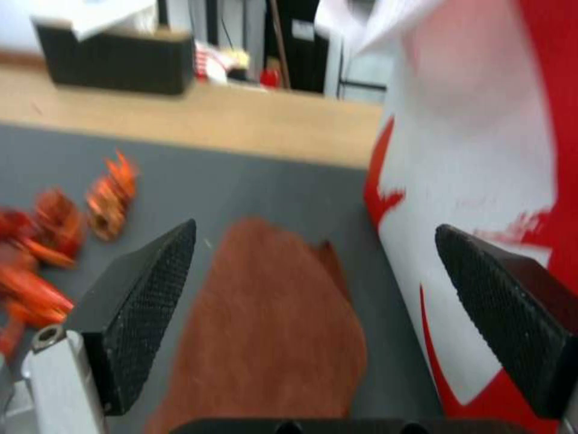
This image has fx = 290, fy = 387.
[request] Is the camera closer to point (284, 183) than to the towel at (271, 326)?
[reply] No.
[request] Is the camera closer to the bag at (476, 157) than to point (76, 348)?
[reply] No.
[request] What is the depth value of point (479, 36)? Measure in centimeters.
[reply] 13.8cm or so.
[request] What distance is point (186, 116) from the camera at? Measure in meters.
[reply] 0.496m, roughly.
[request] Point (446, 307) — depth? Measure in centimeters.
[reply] 17.2cm, roughly.
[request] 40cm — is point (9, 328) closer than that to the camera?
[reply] Yes.
